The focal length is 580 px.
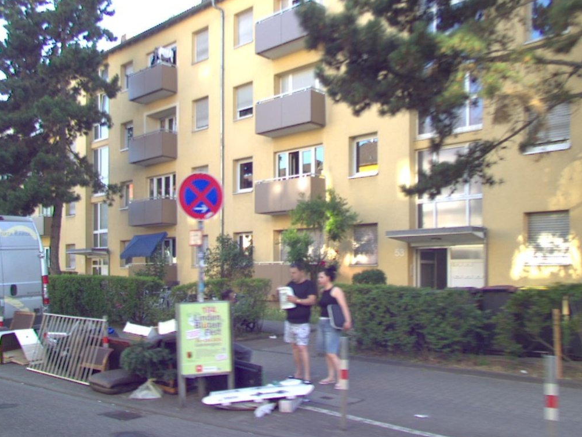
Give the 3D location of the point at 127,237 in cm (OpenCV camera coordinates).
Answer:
(-770, 88, 2682)

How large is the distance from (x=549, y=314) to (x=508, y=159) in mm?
8429

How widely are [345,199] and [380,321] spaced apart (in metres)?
9.68

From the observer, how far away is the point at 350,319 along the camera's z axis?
7.78 metres

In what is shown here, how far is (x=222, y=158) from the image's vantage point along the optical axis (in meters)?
22.8

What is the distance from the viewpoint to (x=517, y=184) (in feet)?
50.7

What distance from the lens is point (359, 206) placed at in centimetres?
1853

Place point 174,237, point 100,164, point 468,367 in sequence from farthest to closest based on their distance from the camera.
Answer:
point 100,164 > point 174,237 > point 468,367

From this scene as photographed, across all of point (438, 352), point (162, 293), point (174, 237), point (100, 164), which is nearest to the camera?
point (438, 352)

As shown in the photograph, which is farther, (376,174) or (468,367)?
(376,174)

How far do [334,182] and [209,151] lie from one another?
6.46 meters

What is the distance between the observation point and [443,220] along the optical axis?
56.5ft

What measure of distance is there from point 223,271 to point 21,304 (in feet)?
36.3

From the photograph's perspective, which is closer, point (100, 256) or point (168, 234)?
point (168, 234)

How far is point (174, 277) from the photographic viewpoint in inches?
949

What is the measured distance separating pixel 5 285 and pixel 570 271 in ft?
42.4

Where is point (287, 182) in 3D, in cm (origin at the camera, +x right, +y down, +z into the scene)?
(-16, -115, 1941)

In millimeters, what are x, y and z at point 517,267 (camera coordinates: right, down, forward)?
(5800, 1252, 15286)

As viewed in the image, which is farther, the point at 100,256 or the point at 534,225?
the point at 100,256

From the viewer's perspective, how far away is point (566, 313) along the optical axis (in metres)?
7.79

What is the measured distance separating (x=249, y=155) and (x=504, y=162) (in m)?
9.48

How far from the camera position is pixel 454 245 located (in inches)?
657

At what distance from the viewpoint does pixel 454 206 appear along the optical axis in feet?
55.7
